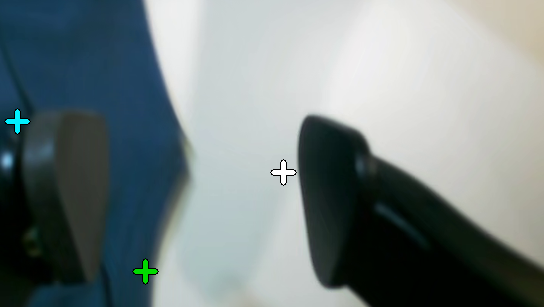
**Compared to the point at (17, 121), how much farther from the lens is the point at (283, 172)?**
8.4 cm.

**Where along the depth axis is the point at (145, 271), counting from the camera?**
22.0 cm.

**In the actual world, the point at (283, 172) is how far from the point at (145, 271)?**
11.0 cm.

